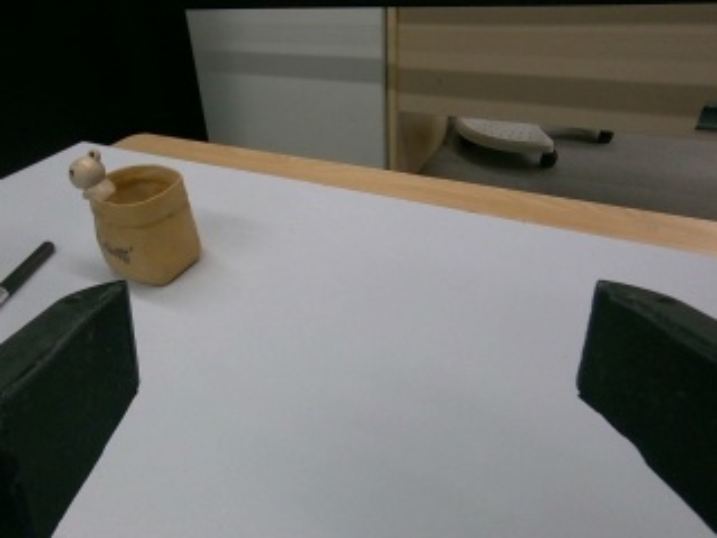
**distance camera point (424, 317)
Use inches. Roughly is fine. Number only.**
14

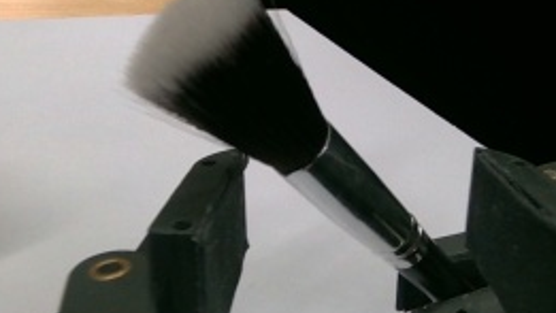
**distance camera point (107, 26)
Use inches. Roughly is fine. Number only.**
17

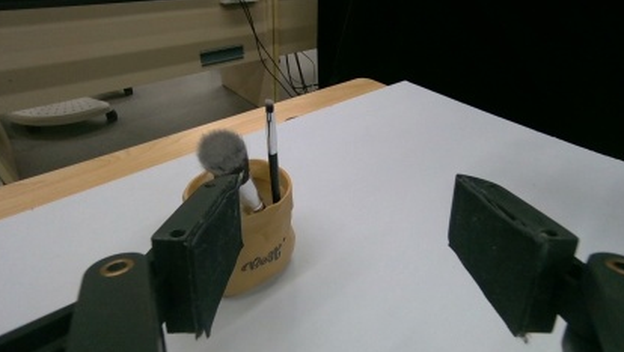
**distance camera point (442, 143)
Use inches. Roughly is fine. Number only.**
18

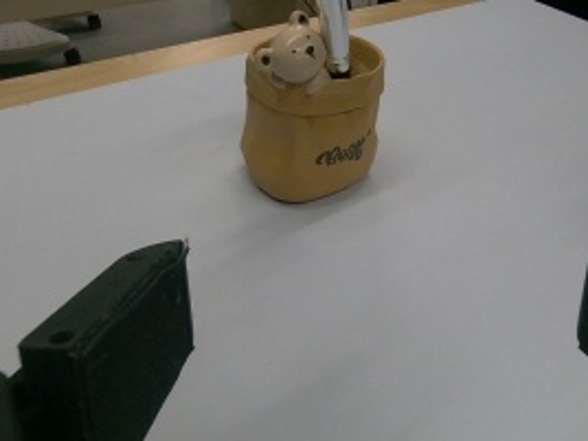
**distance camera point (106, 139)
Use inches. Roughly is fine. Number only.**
14

